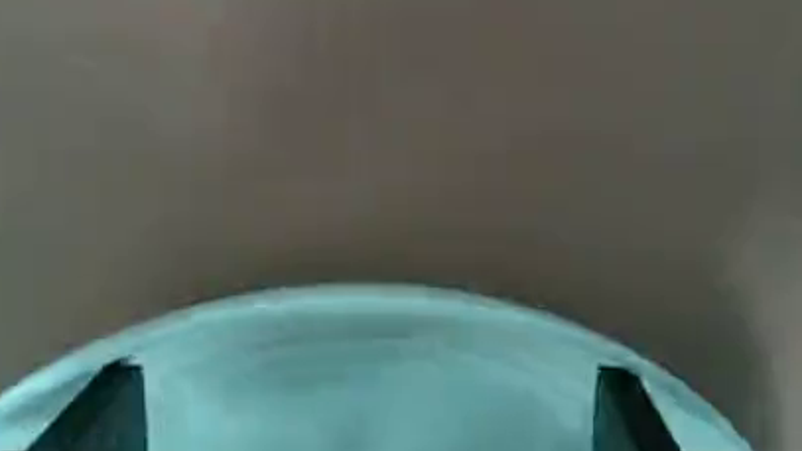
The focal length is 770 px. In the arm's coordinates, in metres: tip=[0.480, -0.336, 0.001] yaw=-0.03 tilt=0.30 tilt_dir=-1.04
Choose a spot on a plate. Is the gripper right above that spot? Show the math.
Plate: pixel (373, 402)
Spot straight below the gripper: (374, 376)
Error right in the image: about -0.001 m
Error up in the image: about -0.005 m
Image right, in the arm's axes = (cos(yaw), sin(yaw)) = (cos(-0.03), sin(-0.03)) = (1.000, -0.030)
Image up, in the arm's axes = (-sin(yaw), cos(yaw)) = (0.030, 1.000)
Move = error right * image right + error up * image up = -0.001 * (1.000, -0.030) + (-0.005) * (0.030, 1.000) = (-0.001, -0.005) m
New position = tip + move = (0.480, -0.336) + (-0.001, -0.005) = (0.479, -0.341) m
Distance to move = sqrt((-0.001)^2 + (-0.005)^2) = 0.005 m
Lined up (within 0.02 m)? 0.005 < 0.02, so yes
